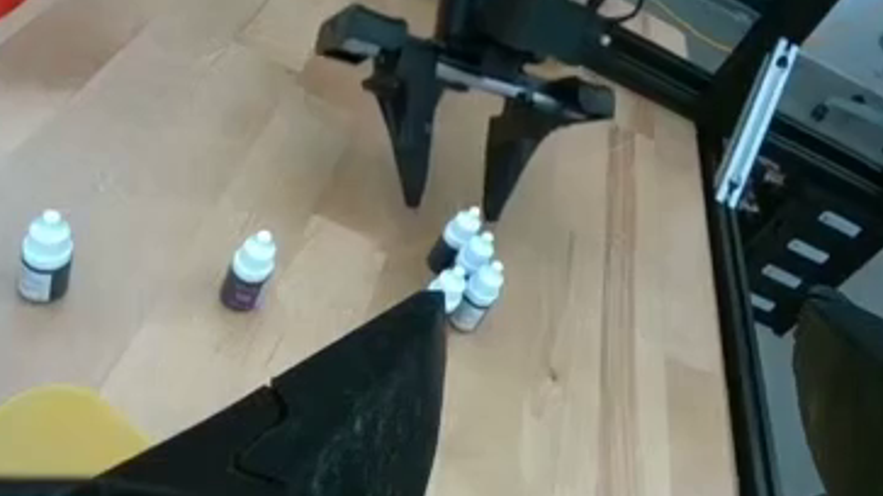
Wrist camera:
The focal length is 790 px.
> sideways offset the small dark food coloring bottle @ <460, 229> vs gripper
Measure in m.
left 0.047 m
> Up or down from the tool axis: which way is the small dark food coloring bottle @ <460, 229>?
down
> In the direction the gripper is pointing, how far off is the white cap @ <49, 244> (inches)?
about 7.6 in
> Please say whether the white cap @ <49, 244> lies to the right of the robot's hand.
no
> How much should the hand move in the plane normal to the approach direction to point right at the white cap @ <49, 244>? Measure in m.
left 0.204 m, then down 0.073 m
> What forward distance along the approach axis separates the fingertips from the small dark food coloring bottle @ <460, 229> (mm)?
about 305 mm
